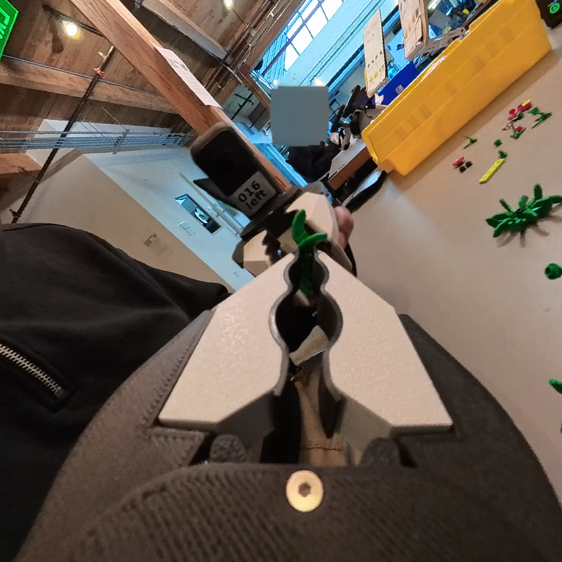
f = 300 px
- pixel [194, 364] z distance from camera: 0.079 m
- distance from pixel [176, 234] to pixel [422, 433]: 4.665 m
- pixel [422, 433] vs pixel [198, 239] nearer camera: Pixel [422, 433]
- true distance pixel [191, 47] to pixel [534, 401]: 6.268 m
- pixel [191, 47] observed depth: 4.935 m
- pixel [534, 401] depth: 0.119 m
